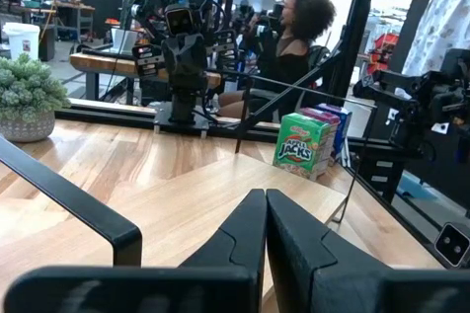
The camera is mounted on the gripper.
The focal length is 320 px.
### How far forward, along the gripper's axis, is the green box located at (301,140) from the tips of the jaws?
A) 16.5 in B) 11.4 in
A)

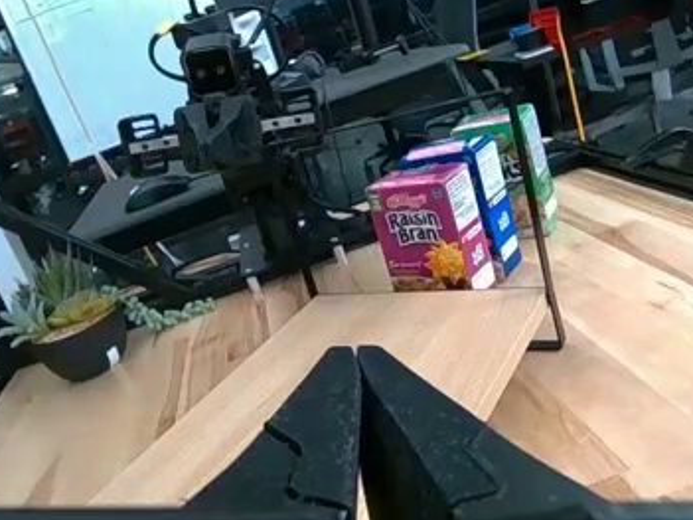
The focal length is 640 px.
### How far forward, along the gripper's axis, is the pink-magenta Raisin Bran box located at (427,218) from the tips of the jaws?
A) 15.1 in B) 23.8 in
A)

